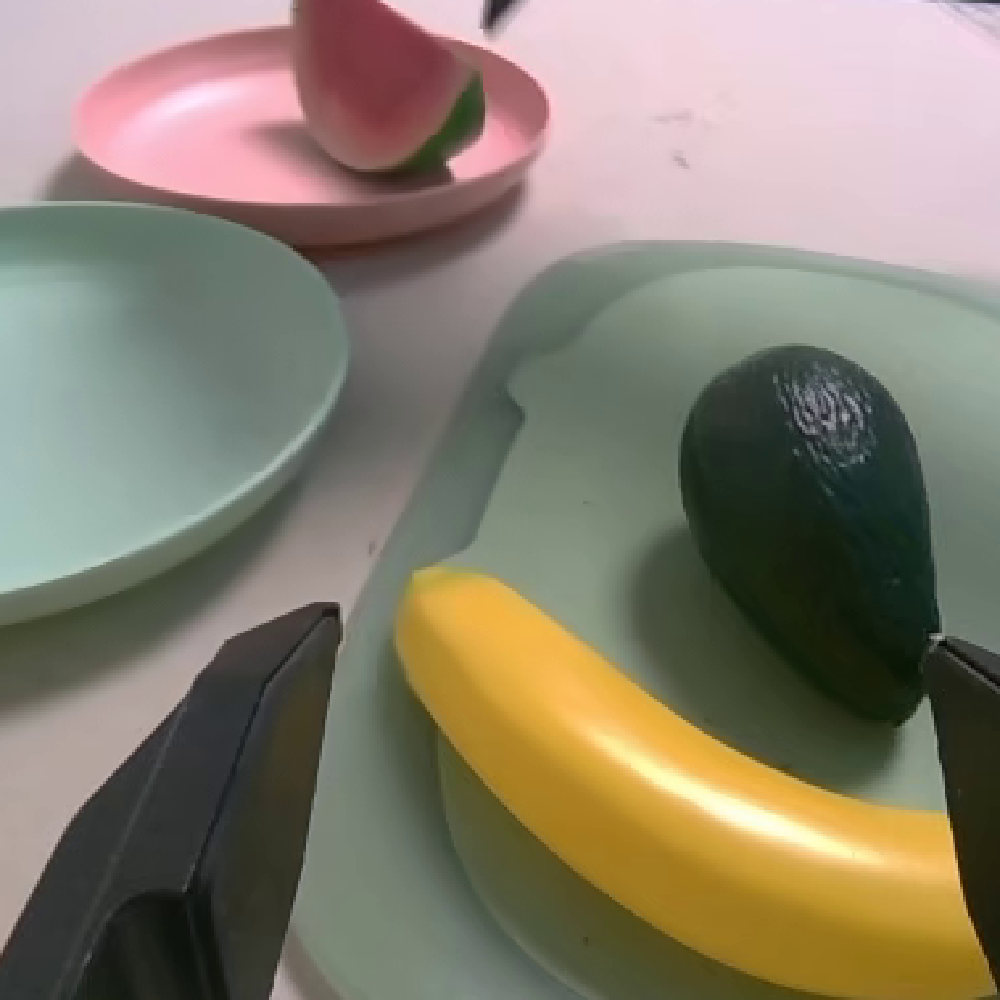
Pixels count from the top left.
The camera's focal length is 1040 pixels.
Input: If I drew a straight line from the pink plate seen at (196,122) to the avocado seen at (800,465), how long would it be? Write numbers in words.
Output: three hundred fifty-six millimetres
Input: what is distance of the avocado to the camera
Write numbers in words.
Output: two hundred twenty-eight millimetres
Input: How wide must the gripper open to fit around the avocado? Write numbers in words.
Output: fifty-one millimetres
